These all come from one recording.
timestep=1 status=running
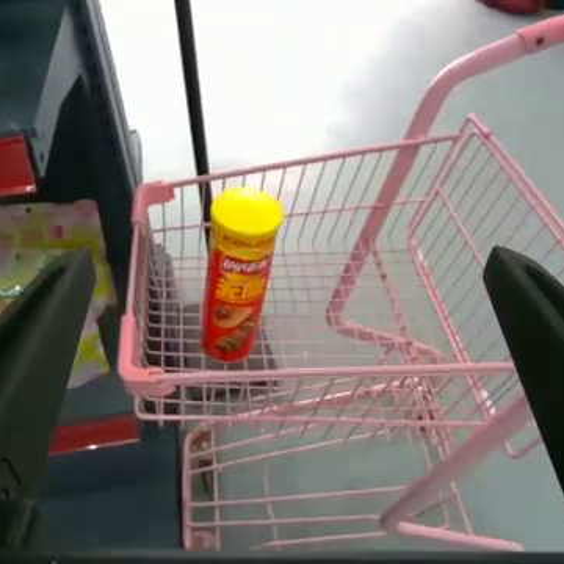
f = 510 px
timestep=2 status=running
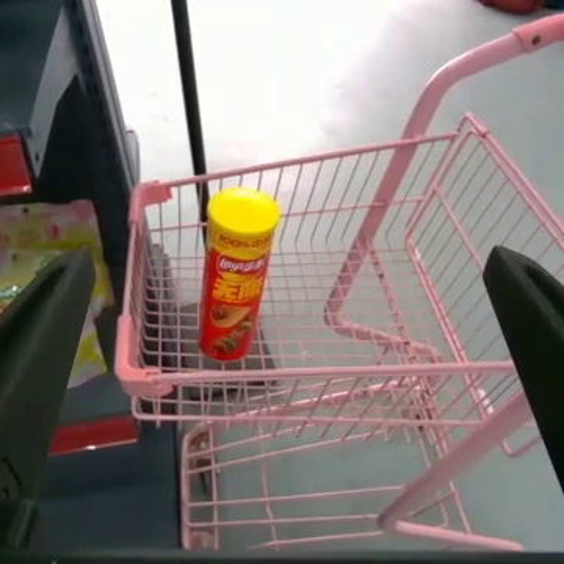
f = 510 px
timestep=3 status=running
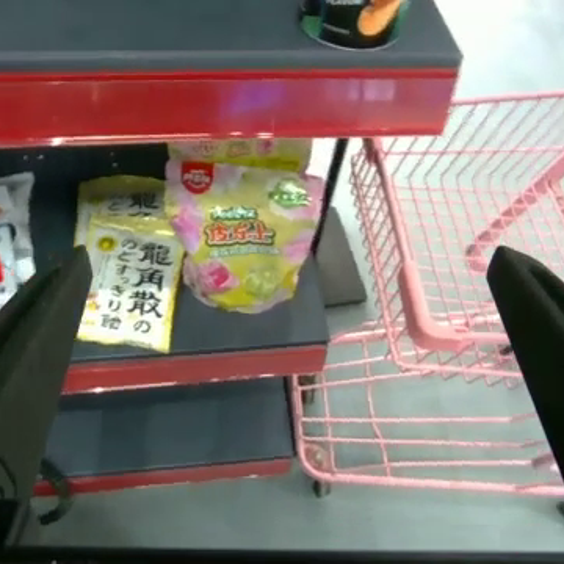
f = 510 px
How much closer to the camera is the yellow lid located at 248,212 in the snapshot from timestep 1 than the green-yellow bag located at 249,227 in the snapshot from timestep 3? 9.3 cm.
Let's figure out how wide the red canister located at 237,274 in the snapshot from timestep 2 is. ~6.3 cm.
